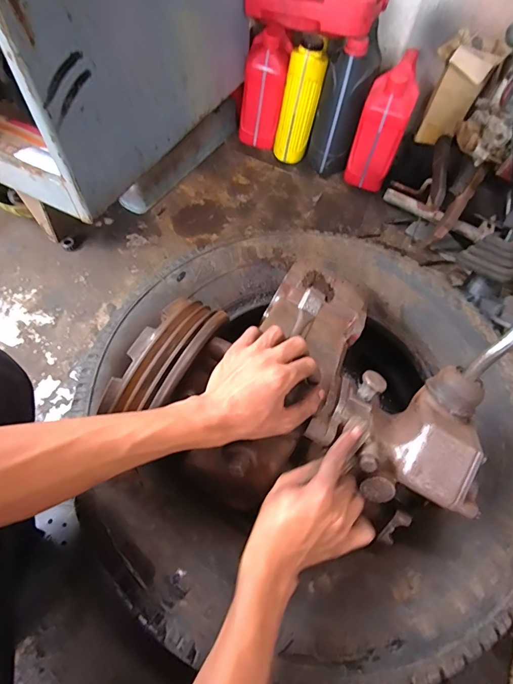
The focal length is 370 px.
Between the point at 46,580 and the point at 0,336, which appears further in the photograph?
the point at 0,336

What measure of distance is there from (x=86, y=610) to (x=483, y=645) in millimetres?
532

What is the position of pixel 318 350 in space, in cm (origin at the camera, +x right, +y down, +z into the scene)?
(8.1, 1.1, 47.5)

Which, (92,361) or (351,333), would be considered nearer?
(351,333)

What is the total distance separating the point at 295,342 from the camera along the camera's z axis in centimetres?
38.3

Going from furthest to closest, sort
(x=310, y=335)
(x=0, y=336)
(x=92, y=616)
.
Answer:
(x=0, y=336) → (x=92, y=616) → (x=310, y=335)

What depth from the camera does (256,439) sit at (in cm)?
37.4

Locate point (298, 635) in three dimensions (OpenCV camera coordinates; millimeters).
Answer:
(46, 318, 399)

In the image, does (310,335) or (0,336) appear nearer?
(310,335)

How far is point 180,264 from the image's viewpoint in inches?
25.90

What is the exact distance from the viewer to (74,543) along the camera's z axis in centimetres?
54.0

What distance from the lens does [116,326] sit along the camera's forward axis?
594 millimetres

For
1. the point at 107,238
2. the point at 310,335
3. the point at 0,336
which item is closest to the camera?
the point at 310,335

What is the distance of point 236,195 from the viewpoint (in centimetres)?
100.7

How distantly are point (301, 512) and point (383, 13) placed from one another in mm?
1107

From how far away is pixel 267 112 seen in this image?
1.007 m

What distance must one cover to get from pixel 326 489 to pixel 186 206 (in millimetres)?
839

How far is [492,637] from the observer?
1.353ft

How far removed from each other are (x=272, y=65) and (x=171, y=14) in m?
0.321

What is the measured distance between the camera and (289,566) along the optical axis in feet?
1.128

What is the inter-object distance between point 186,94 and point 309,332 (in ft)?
2.071

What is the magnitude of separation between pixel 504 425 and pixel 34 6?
32.63 inches

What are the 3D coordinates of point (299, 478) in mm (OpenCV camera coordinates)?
(44, 140, 377)
